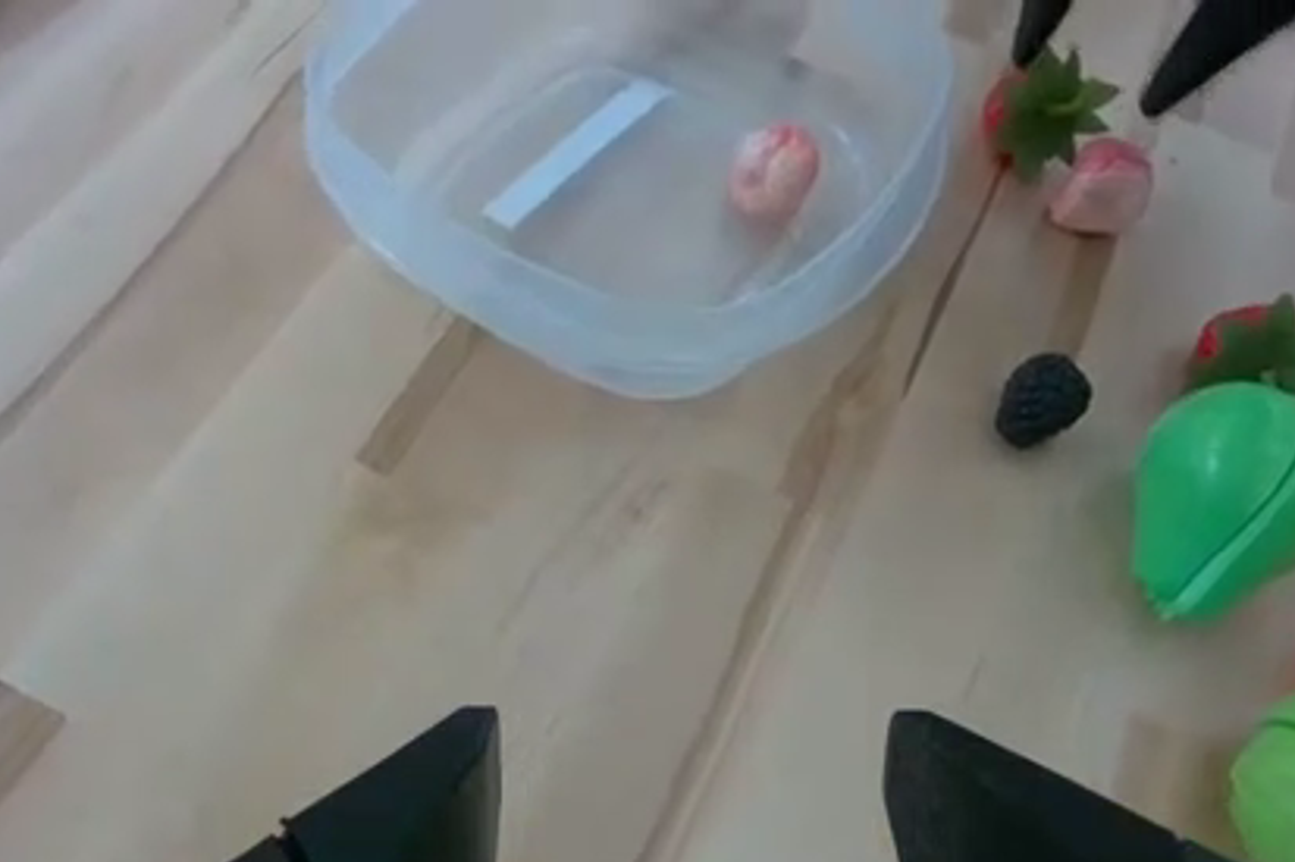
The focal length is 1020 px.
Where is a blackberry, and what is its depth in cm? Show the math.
Pixel: (1036, 399)
Endpoints: (1001, 440), (1077, 365)
Apparent size = sqrt((1077 - 1001)^2 + (440 - 365)^2) = 107 px
Real size ≈ 2.9 cm
Depth = focal length * real size / apparent size = 1020 * 2.9 / 107 = 27.6 cm
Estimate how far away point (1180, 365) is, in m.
0.314
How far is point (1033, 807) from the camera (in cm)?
8.0
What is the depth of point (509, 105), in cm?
33.9
